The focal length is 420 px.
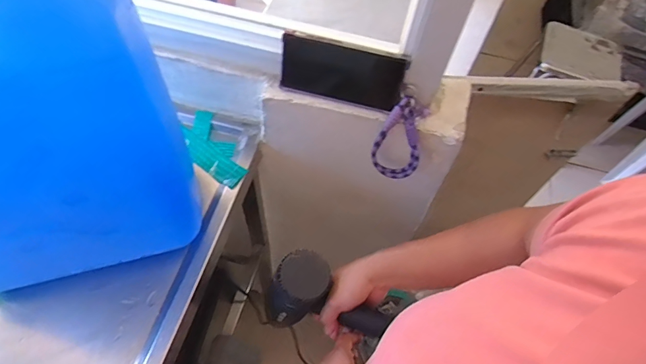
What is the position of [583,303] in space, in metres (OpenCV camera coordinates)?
(0.139, 0.065, 0.223)

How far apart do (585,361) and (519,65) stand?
84.65 inches

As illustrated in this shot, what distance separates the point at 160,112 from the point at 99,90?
3.75 inches

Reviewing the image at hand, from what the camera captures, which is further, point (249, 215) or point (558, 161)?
point (558, 161)

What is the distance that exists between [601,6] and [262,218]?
162.8 cm

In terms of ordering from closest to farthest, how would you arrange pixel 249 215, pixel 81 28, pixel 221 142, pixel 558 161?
pixel 81 28
pixel 221 142
pixel 249 215
pixel 558 161

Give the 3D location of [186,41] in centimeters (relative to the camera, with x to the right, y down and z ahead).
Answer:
(-19.5, -20.1, 59.5)

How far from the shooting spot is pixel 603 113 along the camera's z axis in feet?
2.779

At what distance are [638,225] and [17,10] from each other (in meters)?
0.403

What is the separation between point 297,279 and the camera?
531 mm

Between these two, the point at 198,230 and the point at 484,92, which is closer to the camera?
the point at 198,230

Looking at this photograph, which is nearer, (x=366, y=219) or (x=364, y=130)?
(x=364, y=130)

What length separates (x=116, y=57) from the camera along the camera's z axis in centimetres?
33.7

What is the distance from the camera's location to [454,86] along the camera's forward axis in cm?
62.3

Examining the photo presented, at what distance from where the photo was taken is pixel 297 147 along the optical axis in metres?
0.666

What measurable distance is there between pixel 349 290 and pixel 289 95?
28.1cm

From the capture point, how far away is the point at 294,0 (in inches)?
32.39

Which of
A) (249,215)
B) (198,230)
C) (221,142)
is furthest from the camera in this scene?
(249,215)

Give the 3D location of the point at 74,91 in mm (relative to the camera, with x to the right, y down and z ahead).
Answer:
(-194, -70, 325)

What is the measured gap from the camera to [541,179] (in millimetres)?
1063

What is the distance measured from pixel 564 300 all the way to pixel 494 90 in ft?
2.090

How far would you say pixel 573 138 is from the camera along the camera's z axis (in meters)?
0.923

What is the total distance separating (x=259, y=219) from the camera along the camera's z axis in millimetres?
907
